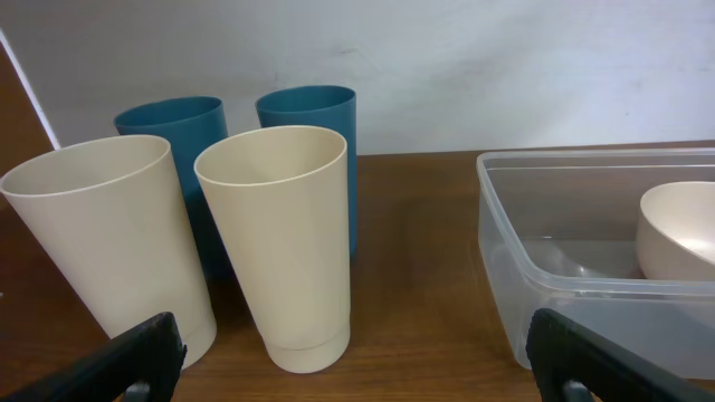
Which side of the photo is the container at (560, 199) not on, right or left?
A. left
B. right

A. left

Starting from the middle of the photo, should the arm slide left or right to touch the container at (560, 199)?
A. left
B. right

B. right

